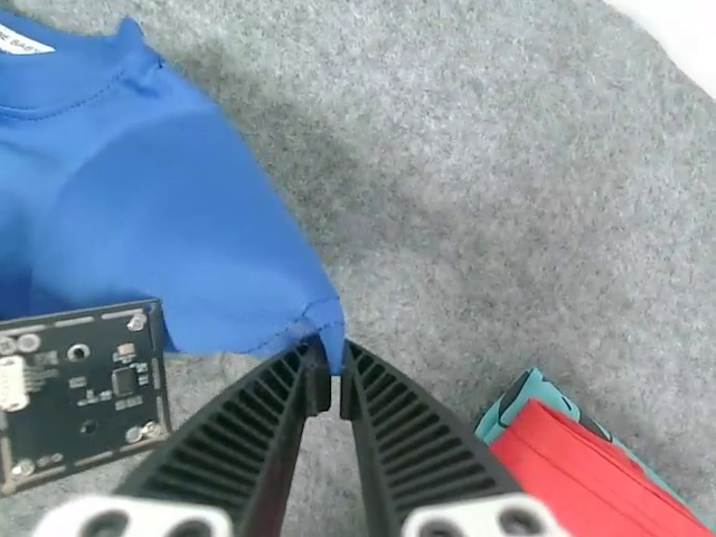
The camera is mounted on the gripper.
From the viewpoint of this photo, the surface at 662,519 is 25.2 centimetres away.
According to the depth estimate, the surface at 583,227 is 31.1 centimetres from the camera.
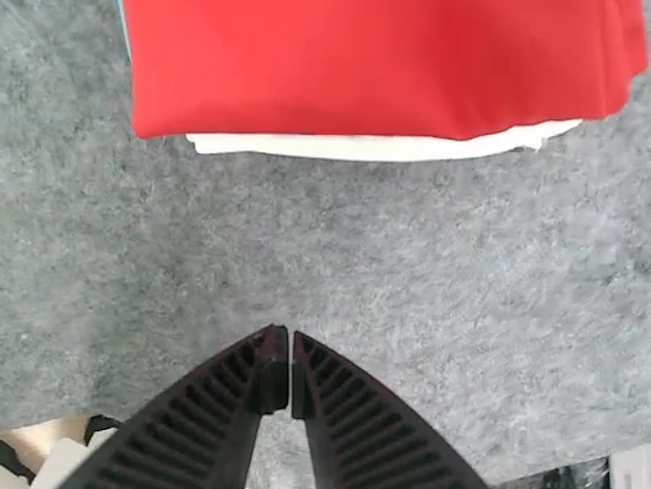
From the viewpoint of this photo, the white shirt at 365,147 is 19.4 centimetres away.
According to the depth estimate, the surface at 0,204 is 22.5 centimetres from the camera.
